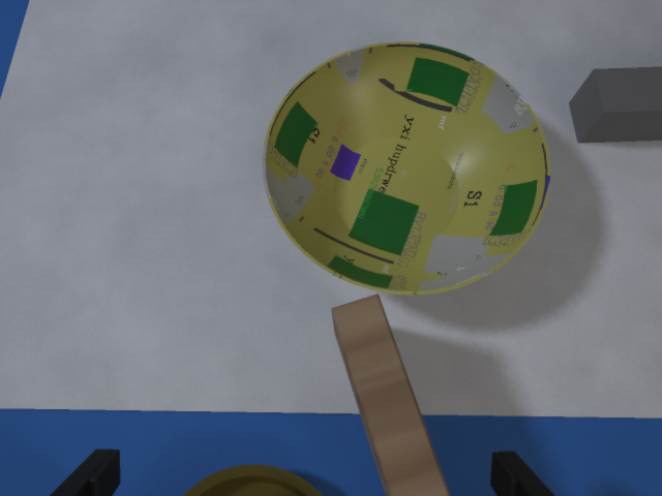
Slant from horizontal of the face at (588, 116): 90°
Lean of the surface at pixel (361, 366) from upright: 90°
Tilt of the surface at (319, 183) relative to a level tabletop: 39°
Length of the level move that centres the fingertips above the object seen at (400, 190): 11cm
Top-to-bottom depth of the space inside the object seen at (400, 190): 3cm
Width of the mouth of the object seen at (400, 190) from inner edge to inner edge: 11cm
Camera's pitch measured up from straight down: 19°
